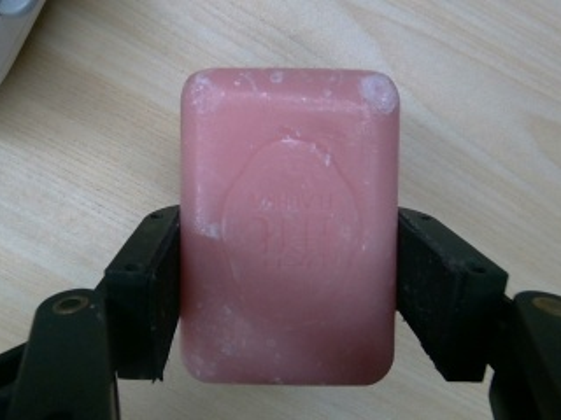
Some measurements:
1. If I'm looking through this camera, how far away is the point at [468, 35]? Tell me briefly.
Its depth is about 156 mm.
2. How much more distant than the point at [130, 361] is the point at [27, 111]? Tell me briefly.
Something like 76 mm.
3. Looking at this photo, what's the depth of the point at [135, 373]? Tell me briefly.
The depth is 70 mm.
4. For this image, determine the depth of the point at [523, 228]. Tell me briefly.
Close to 163 mm.
